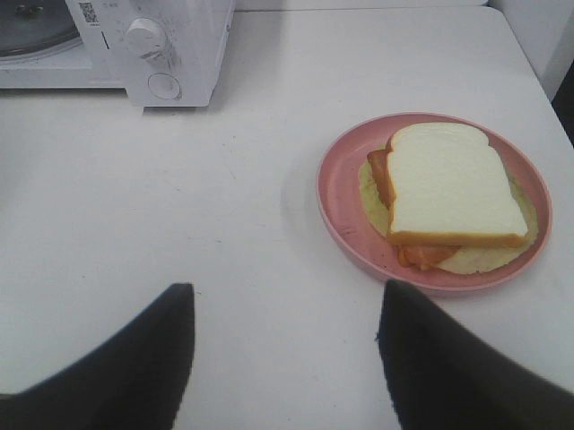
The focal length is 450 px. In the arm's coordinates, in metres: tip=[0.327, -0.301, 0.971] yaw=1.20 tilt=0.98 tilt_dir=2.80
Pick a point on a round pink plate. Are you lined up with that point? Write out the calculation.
Round pink plate: pixel (345, 210)
Where the gripper would land if lowered vertically: below the picture
Offset right in the picture ≈ 0.052 m
Offset up in the picture ≈ 0.193 m
Picture right, in the arm's axes = (cos(yaw), sin(yaw)) = (cos(1.20), sin(1.20)) = (0.362, 0.932)
Picture up, in the arm's axes = (-sin(yaw), cos(yaw)) = (-0.932, 0.362)
Move = offset right × picture right + offset up × picture up = 0.052 × (0.362, 0.932) + 0.193 × (-0.932, 0.362) = (-0.161, 0.118) m
Goal = tip + move = (0.327, -0.301) + (-0.161, 0.118) = (0.166, -0.183) m
Length of the move = √((-0.161)² + 0.118²) = 0.200 m
Lined up (within 0.02 m)? 0.200 ≥ 0.02, so no
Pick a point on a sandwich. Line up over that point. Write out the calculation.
Sandwich: pixel (453, 188)
Where the gripper would land if lowered vertically: below the picture
Offset right in the picture ≈ 0.138 m
Offset up in the picture ≈ 0.183 m
Picture right, in the arm's axes = (cos(yaw), sin(yaw)) = (cos(1.20), sin(1.20)) = (0.362, 0.932)
Picture up, in the arm's axes = (-sin(yaw), cos(yaw)) = (-0.932, 0.362)
Move = offset right × picture right + offset up × picture up = 0.138 × (0.362, 0.932) + 0.183 × (-0.932, 0.362) = (-0.121, 0.195) m
Goal = tip + move = (0.327, -0.301) + (-0.121, 0.195) = (0.206, -0.106) m
Length of the move = √((-0.121)² + 0.195²) = 0.229 m
Already lined up (within 0.02 m)? 0.229 ≥ 0.02, so no
